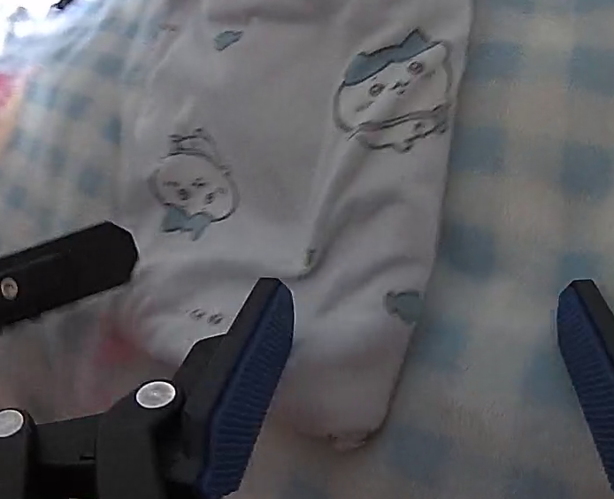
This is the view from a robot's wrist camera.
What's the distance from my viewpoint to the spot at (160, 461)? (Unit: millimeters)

74 mm

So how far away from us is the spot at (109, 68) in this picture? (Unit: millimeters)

258 mm

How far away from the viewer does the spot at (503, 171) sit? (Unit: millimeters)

133 mm

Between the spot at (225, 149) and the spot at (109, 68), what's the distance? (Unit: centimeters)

13.7 cm

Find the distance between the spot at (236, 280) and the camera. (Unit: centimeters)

15.6 cm

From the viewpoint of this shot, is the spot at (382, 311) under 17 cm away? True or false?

True

